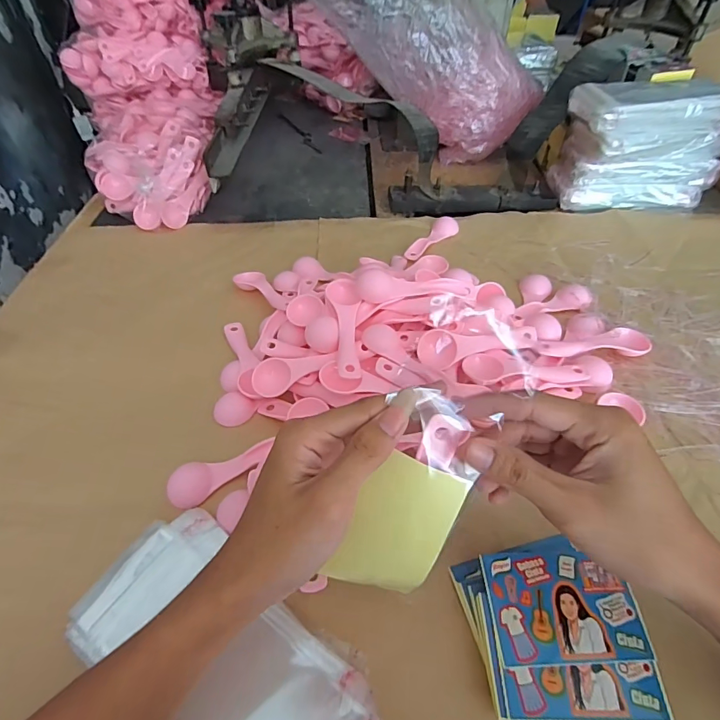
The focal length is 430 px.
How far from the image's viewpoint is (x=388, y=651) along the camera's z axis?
0.265 m

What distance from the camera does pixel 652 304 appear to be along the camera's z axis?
463 millimetres

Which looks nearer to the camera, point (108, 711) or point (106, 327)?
point (108, 711)

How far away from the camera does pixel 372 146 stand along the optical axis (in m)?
0.813

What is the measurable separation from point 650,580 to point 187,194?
2.109 ft

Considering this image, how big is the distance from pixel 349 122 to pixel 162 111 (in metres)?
0.390

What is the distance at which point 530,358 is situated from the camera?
419mm

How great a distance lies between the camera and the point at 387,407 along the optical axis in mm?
223

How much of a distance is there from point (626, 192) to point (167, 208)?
64.8cm

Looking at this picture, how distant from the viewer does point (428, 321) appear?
40.4cm

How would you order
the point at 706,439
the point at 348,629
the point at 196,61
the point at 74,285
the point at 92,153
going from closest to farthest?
the point at 348,629
the point at 706,439
the point at 74,285
the point at 92,153
the point at 196,61

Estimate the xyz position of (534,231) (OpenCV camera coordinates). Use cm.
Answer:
(23.2, -17.1, 57.1)

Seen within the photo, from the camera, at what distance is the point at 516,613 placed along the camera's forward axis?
10.10 inches

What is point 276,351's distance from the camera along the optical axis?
1.321 feet

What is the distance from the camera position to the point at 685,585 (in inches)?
7.78

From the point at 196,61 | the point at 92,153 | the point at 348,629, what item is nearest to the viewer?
the point at 348,629

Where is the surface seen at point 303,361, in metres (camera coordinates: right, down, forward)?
(-0.051, 0.001, 0.381)

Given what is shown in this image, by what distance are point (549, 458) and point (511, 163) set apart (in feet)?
1.732

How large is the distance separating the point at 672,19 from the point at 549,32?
0.231 m

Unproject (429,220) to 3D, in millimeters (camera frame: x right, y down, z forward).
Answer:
(97, -196, 601)

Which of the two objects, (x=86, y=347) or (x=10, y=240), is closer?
(x=86, y=347)

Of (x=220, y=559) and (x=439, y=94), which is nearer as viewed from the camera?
(x=220, y=559)

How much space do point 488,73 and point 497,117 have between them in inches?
2.40
